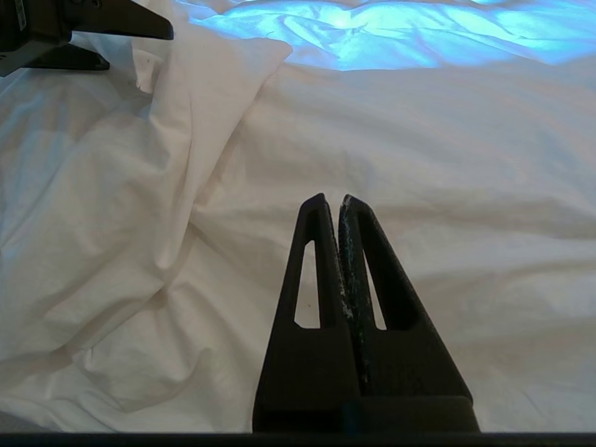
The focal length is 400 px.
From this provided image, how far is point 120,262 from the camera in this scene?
1.092 feet

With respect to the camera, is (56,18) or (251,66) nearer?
(56,18)

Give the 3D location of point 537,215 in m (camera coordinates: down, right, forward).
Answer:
(-0.007, 0.191, 0.312)

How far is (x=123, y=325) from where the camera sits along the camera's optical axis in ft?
1.21

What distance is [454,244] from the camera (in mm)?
306

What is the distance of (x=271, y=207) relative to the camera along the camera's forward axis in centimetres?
35.2

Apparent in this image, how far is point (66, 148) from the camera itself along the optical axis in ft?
1.04

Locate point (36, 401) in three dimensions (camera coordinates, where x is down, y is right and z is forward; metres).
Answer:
(0.170, -0.248, 0.381)

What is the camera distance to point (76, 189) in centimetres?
30.5

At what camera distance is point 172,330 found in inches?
14.83

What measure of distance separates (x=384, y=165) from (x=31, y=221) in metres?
0.29

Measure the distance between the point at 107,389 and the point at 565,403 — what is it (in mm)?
380

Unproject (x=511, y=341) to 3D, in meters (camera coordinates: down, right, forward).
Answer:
(0.084, 0.152, 0.278)

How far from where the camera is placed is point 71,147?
1.037 ft

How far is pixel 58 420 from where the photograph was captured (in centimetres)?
38.3

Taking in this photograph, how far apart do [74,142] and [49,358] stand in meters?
0.21

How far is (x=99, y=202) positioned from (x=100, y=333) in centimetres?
13.4

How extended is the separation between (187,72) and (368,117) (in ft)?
0.57

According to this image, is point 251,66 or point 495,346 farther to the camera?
point 251,66

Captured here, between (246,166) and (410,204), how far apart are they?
0.15m
